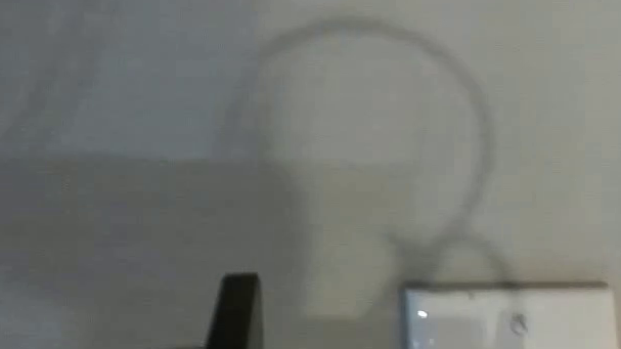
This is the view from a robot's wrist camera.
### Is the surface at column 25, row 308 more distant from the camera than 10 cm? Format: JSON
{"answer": true}

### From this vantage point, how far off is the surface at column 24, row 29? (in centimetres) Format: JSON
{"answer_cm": 24.3}

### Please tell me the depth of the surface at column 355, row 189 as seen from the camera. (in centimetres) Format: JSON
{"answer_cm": 25.7}

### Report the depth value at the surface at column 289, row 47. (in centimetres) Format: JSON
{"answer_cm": 26.3}

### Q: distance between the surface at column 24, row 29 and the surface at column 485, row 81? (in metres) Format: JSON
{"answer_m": 0.159}

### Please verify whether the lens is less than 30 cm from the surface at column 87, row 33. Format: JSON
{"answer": true}

